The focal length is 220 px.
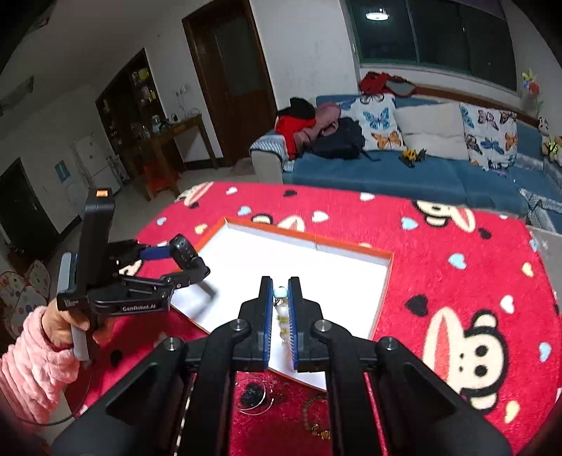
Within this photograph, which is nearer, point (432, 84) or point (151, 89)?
point (432, 84)

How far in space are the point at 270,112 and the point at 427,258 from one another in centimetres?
210.3

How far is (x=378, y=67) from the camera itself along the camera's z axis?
1.475 metres

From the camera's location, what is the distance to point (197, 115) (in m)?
2.022

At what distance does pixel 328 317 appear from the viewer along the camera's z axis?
0.751 ft

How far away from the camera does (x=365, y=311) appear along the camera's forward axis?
0.224m

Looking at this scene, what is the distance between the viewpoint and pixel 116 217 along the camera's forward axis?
229.7cm

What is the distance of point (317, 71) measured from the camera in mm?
1479

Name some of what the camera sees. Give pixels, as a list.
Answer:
- gold chain [316,417]

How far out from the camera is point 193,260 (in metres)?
0.230

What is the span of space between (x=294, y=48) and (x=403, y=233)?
6.399 ft

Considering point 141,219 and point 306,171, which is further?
point 141,219

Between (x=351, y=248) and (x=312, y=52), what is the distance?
1.922 m

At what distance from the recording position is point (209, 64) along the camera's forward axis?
1671 millimetres

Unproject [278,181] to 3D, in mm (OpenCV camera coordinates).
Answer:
(-27, -288, 1268)

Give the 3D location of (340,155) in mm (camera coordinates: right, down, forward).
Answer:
(350, -450, 1210)

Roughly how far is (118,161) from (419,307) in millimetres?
4743

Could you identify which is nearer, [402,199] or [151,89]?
[402,199]
